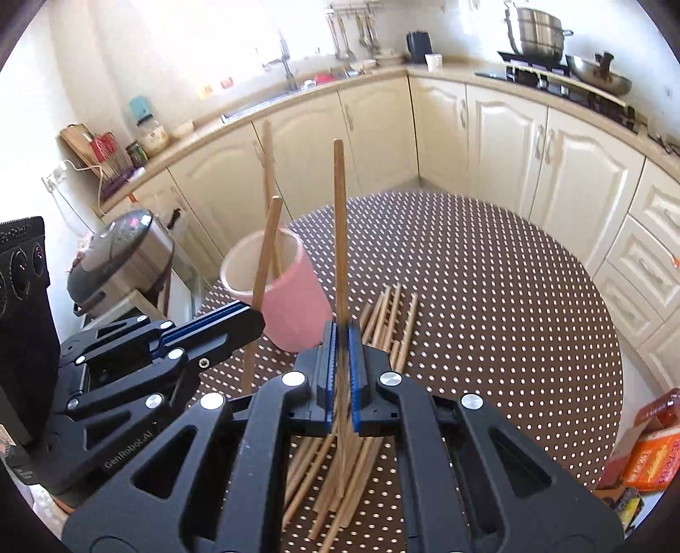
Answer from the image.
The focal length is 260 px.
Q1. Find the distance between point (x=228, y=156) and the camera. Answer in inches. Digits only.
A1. 41.3

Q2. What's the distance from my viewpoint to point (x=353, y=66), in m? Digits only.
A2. 1.389

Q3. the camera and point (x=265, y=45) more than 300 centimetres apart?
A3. no

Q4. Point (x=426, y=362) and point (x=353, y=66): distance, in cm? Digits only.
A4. 182.0

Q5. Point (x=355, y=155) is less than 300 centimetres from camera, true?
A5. yes

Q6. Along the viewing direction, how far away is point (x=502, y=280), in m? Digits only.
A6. 0.279

